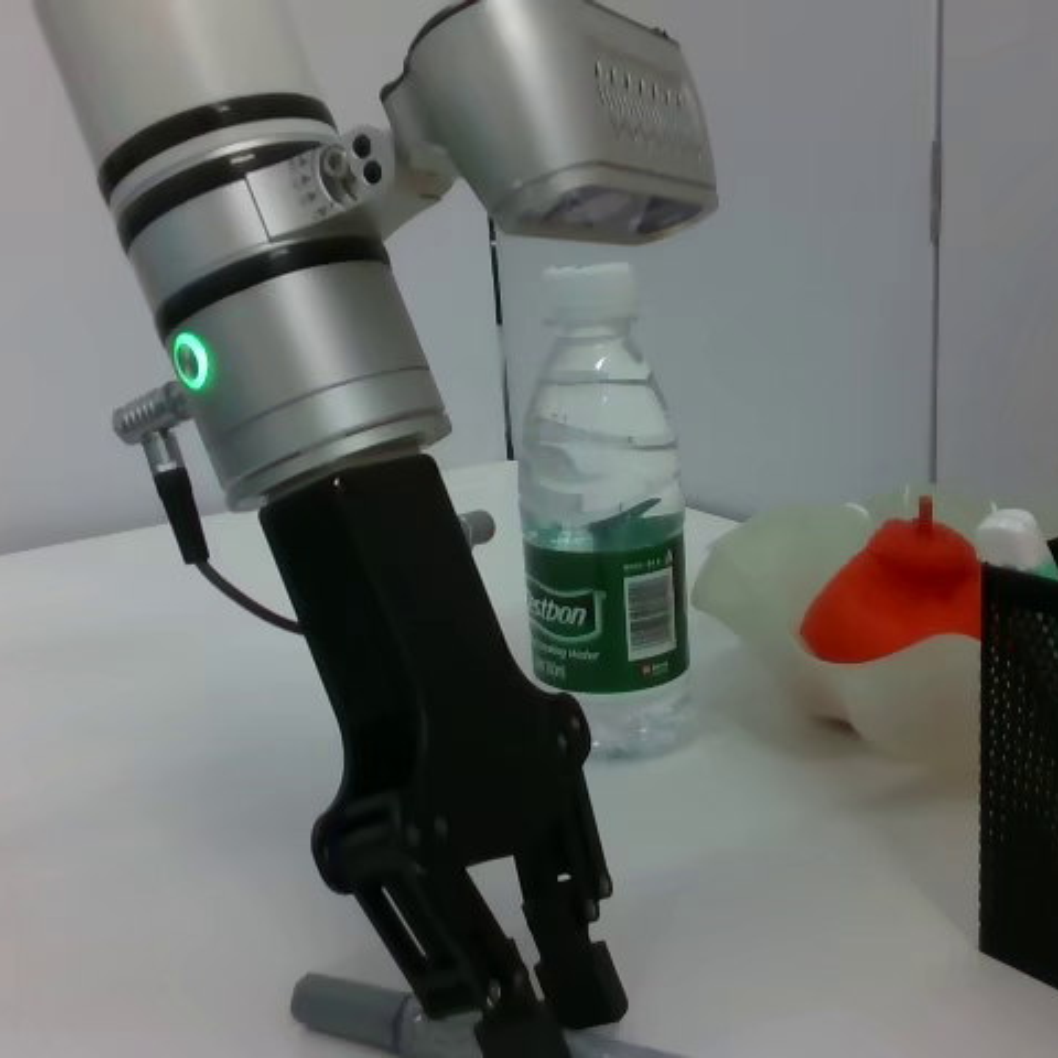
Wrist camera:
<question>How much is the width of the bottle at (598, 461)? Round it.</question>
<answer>6 centimeters</answer>
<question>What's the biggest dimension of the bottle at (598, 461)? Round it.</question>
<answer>17 centimeters</answer>
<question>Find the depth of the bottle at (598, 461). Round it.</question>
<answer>46 centimeters</answer>
